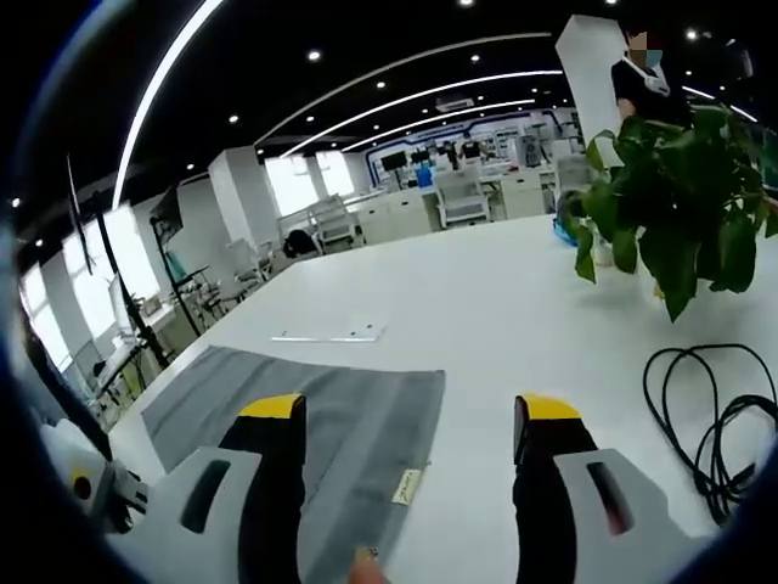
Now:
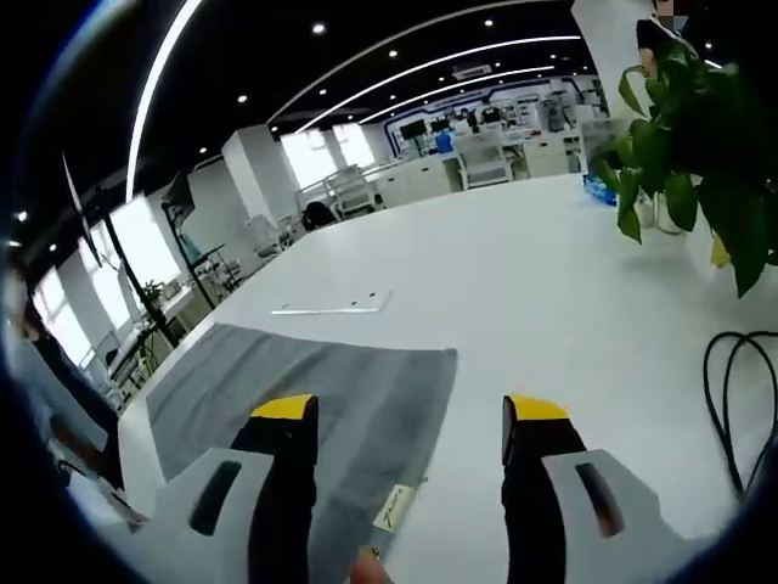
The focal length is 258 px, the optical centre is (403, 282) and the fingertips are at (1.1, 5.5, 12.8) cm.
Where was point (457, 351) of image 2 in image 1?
[445, 372]
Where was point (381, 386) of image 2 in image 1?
[383, 403]
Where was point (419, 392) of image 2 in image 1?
[416, 406]
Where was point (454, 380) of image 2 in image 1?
[443, 397]
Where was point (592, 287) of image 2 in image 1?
[552, 319]
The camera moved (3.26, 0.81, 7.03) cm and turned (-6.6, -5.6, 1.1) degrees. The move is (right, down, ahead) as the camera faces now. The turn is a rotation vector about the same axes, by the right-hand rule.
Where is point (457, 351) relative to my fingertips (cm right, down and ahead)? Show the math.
Same point in image 1: (445, 372)
Lens distortion: small
Without the rotation = (445, 372) rotated by (6.6, 5.6, -1.1) degrees = (471, 340)
Disparity in x = 471 − 457 = 14 px
Pixels from centre = 471 − 403 = 68 px
Depth = (focal length × move right − pixels from centre × move ahead) ÷ disparity = (258 × 3.26 − 68 × 7.03) ÷ 14 = (841.08 − 478.04) ÷ 14 = 363.04 ÷ 14 = 25.9 cm
Right of the camera ≈ 5.6 cm
Down from the camera ≈ 7.2 cm
From the fingertips = (right, down, depth) − fingertips = (5.6, 7.2, 25.9) − (1.1, 5.5, 12.8) = (4.5, 1.7, 13.1) cm
Is that point where the fingertips would close? no
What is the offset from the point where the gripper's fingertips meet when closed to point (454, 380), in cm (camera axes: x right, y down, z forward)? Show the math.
Same point in image 1: (443, 397)
Lens distortion: too large to triangulate
Estimated depth ≈ 22.4 cm
Right of the camera ≈ 4.7 cm
Down from the camera ≈ 9.1 cm
From the fingertips = (right, down, depth) − fingertips = (4.7, 9.1, 22.4) − (1.1, 5.5, 12.8) = (3.6, 3.6, 9.6) cm
Is that point where the fingertips would close? no
